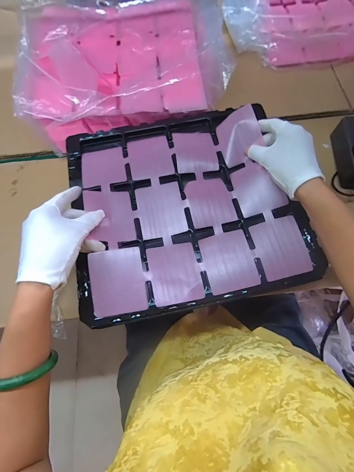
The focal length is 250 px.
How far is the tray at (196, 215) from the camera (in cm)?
40.2
